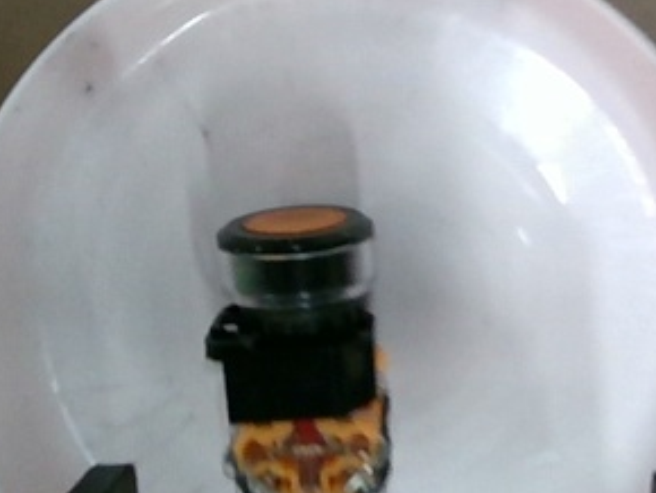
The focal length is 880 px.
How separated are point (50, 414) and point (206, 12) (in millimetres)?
100

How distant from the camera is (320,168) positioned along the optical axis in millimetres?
202

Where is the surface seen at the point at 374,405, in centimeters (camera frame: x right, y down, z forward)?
(1.1, 3.5, 19.6)

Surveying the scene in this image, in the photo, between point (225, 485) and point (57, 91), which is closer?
point (57, 91)

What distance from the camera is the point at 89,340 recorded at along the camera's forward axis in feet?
0.705

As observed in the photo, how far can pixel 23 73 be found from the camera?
20.8 cm

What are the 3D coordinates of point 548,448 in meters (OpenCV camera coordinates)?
(0.054, 0.049, 0.211)

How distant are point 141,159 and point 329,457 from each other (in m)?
0.078

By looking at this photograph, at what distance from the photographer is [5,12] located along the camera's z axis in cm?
20.5

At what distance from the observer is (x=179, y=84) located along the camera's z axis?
0.199 m

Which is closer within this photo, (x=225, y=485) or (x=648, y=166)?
(x=648, y=166)

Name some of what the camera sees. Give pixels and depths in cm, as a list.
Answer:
- plate (568, 197): 19.8 cm
- switch (297, 353): 18.9 cm

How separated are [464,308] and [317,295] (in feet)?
0.134

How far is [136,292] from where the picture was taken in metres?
0.211

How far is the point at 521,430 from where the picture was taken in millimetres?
211

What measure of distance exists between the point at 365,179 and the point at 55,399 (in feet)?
0.289

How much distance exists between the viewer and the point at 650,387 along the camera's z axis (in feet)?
0.674
